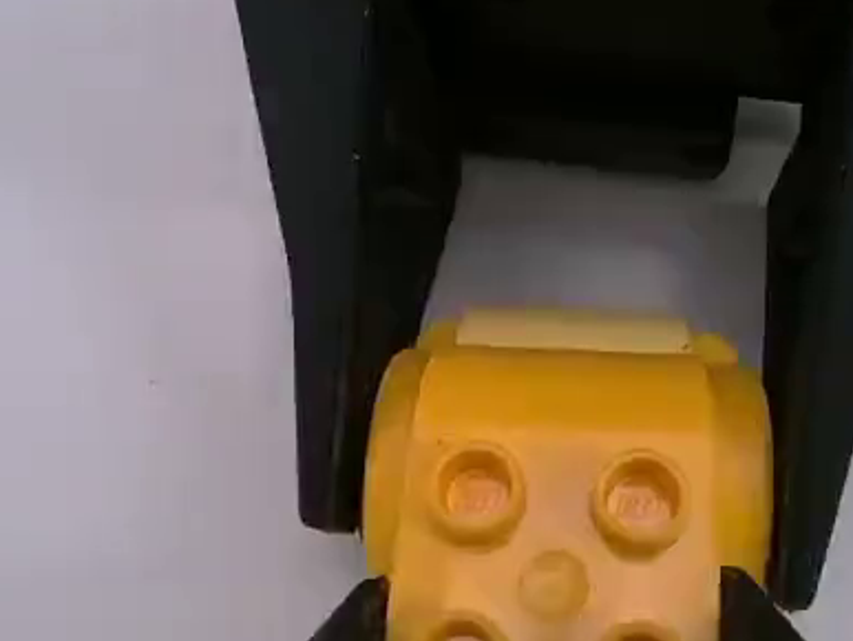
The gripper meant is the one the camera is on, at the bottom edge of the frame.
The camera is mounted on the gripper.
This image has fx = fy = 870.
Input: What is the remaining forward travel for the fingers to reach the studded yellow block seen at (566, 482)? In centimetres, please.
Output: Approx. 0.5 cm
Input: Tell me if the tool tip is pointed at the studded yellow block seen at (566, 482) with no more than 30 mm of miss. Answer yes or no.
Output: Yes
